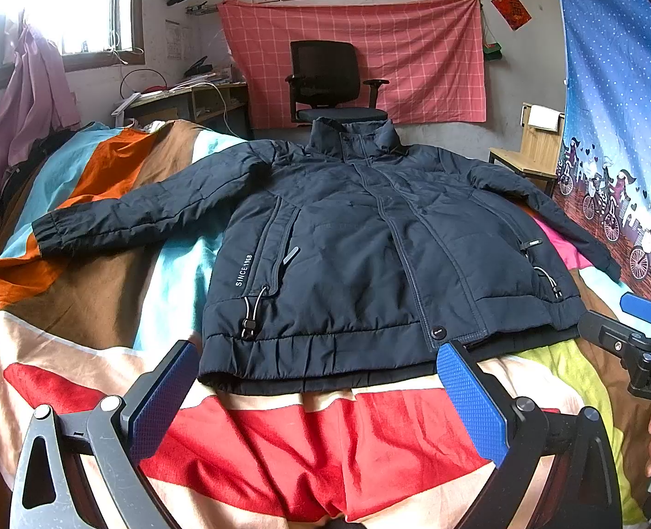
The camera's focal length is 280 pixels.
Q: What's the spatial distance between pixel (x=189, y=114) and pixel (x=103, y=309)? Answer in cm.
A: It's about 88.8 cm.
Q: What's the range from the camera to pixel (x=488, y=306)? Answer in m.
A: Roughly 0.242 m from the viewpoint.
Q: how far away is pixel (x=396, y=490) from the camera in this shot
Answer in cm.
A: That's 15.1 cm.
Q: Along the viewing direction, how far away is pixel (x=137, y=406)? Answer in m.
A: Its depth is about 0.061 m.
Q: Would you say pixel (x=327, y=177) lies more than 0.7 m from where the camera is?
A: nope
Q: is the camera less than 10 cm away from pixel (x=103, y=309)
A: nope
